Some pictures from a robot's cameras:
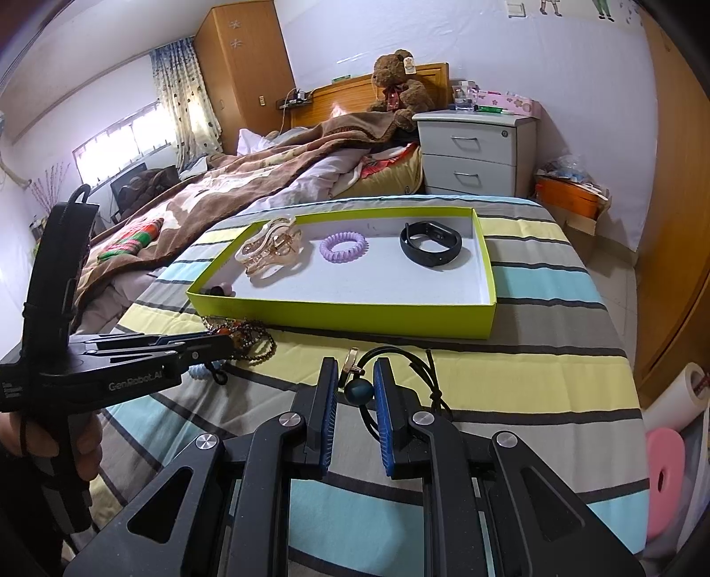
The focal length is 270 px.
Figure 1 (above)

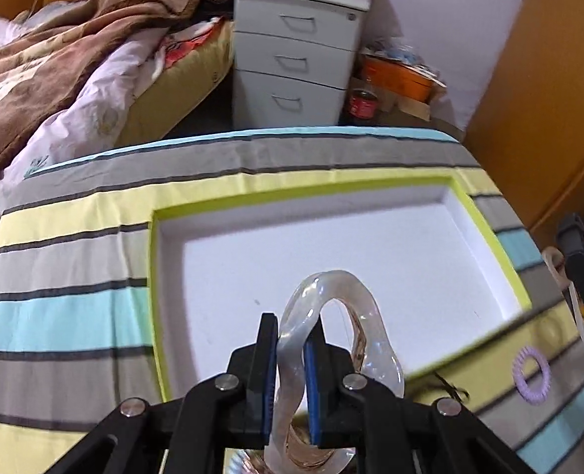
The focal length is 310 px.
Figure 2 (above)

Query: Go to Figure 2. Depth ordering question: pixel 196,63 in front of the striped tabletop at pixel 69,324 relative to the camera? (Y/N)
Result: N.
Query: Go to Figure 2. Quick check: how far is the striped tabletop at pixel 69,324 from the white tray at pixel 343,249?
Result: About 21.7 centimeters.
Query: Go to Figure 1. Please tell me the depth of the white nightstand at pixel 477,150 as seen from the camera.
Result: About 77.0 centimeters.
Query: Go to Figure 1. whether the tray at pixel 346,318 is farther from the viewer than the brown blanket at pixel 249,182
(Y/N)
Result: N.
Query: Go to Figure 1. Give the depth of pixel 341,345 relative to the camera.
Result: About 19.7 centimeters.
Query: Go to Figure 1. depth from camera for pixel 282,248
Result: About 28.6 centimeters.
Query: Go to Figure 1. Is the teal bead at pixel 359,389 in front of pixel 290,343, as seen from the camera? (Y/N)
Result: Y.
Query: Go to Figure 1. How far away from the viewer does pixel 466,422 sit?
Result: About 13.4 centimeters.
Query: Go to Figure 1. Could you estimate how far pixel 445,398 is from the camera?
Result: About 14.9 centimeters.
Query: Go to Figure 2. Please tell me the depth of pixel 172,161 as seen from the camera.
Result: About 27.6 centimeters.
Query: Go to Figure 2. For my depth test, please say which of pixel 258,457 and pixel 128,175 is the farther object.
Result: Pixel 128,175.
